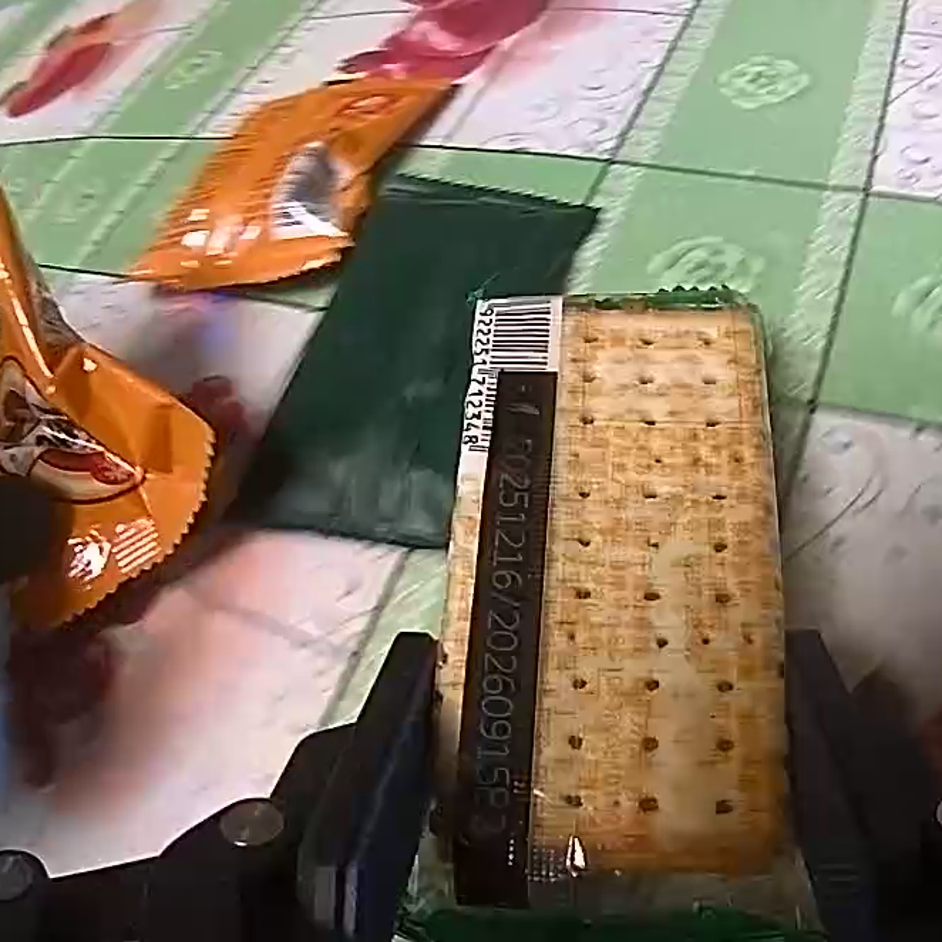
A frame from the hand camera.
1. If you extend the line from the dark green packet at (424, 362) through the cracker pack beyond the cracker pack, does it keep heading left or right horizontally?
right
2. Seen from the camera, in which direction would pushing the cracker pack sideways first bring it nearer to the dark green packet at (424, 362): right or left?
left
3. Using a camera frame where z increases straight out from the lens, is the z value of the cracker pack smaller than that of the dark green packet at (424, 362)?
yes
